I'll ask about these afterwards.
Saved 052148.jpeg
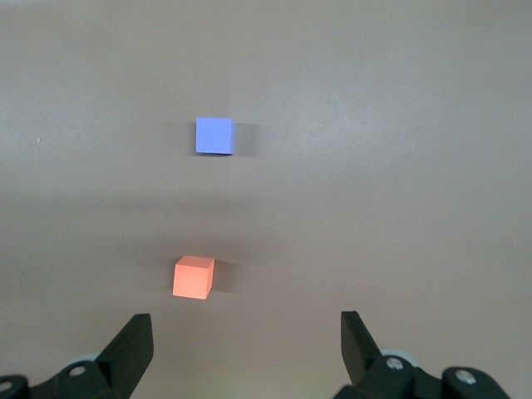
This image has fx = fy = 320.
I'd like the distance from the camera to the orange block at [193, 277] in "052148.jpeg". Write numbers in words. Twenty-three inches.
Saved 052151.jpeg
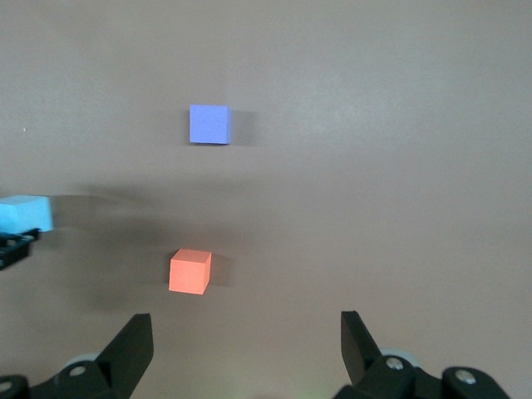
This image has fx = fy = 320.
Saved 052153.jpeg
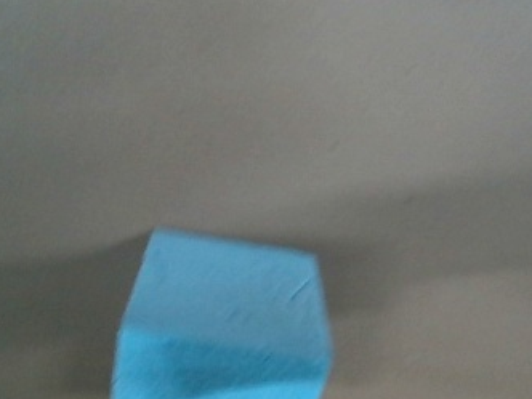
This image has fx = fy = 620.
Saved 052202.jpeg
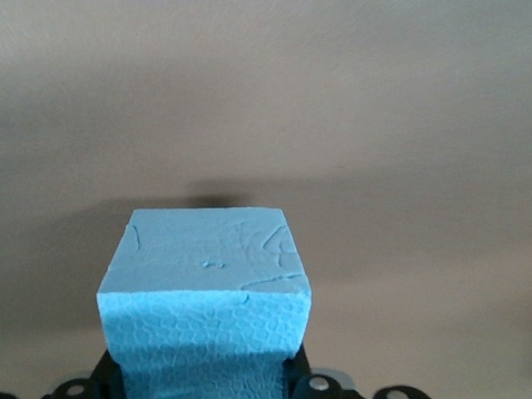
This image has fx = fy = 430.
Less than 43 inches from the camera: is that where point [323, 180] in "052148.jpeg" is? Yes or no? Yes.
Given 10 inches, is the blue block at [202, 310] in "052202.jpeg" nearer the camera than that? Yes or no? Yes.
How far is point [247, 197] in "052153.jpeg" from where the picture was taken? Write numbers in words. Eight inches.
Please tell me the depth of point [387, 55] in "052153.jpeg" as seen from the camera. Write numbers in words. Eight inches.
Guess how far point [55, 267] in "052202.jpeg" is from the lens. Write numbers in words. Eight inches.
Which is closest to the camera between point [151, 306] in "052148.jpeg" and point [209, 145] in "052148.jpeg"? Point [209, 145] in "052148.jpeg".
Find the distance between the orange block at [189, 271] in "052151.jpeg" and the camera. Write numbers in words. Twenty-two inches.
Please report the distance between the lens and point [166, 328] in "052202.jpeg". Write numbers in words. Five inches.
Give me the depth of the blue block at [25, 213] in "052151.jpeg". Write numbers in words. Twenty-one inches.
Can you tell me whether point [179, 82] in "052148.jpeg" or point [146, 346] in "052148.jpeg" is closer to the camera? Point [146, 346] in "052148.jpeg".
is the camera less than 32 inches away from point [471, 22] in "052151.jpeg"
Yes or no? Yes.
